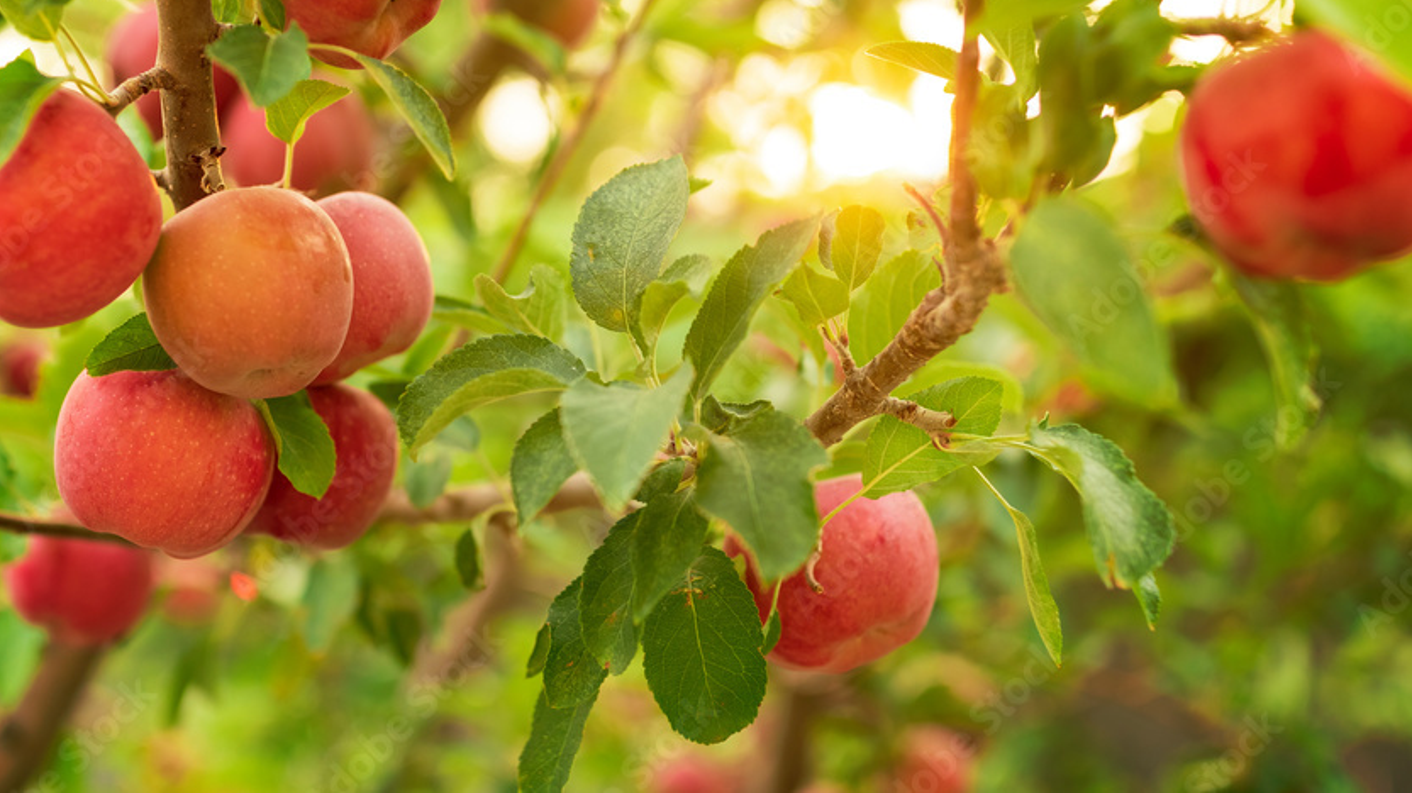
- how far away is the green leaf near x=1092, y=300 from the camera in this shot
a) 0.360m
b) 0.177m
- a
- Taking depth into account, what's the distance between the green leaf near x=1092, y=300 and the ripe red apple near x=1319, y=160?
a) 0.076m
b) 0.039m
- a
- If I'm looking through this camera, how far away is the ripe red apple near x=1319, y=160?
a) 0.379m
b) 0.584m
c) 0.246m
- a
